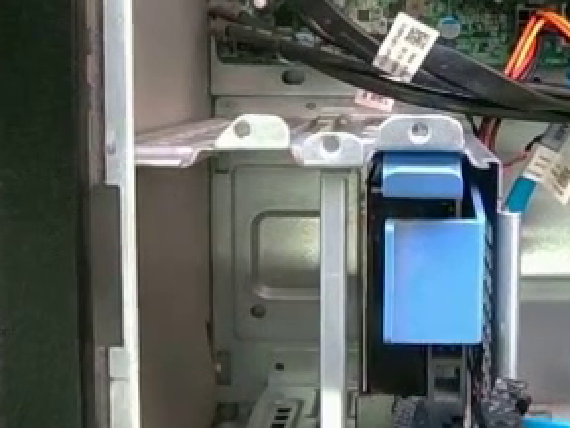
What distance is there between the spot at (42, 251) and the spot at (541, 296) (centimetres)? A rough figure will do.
About 22cm.
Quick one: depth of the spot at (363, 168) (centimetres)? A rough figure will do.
The depth is 16cm.
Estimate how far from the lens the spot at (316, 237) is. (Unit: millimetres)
Estimated at 322mm.
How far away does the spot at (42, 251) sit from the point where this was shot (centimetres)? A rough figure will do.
That's 15cm.
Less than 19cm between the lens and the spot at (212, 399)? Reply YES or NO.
NO
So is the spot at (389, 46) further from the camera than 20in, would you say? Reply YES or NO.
NO
